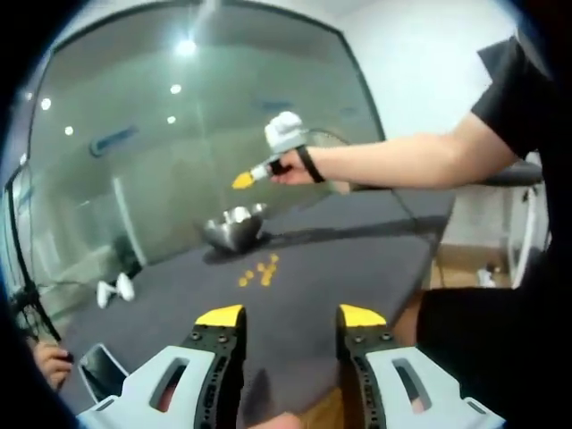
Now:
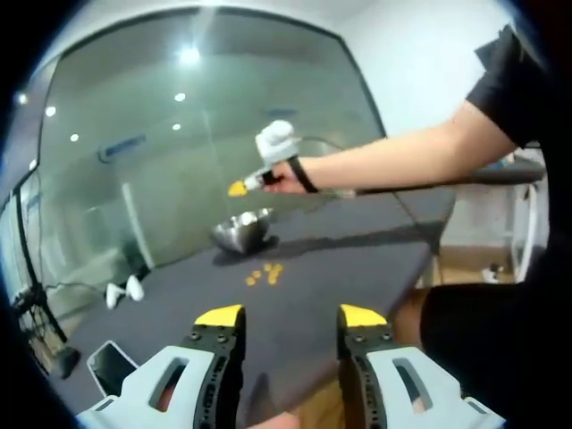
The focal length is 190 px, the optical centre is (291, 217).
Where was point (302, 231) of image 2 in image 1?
[297, 227]
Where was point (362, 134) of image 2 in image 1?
[359, 131]
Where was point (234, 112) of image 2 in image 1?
[229, 105]
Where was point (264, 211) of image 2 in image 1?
[258, 206]
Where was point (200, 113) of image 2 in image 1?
[195, 105]
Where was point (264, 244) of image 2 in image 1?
[258, 241]
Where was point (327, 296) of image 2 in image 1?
[323, 297]
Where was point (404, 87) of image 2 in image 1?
[403, 84]
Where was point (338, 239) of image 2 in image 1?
[335, 236]
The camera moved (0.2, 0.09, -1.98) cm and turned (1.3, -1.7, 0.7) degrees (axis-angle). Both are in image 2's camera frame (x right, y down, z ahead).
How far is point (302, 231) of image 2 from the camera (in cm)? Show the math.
Match in image 1: (297, 227)
Lens distortion: small
Without the rotation = (297, 227) rotated by (-1.3, 1.7, -0.7) degrees = (303, 231)
Shift in x = 303 − 302 = 1 px, too small to triangulate
Depth ≈ 56.7 cm
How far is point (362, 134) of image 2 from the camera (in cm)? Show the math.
Match in image 1: (359, 131)
Lens distortion: too large to triangulate
Depth ≈ 129.3 cm
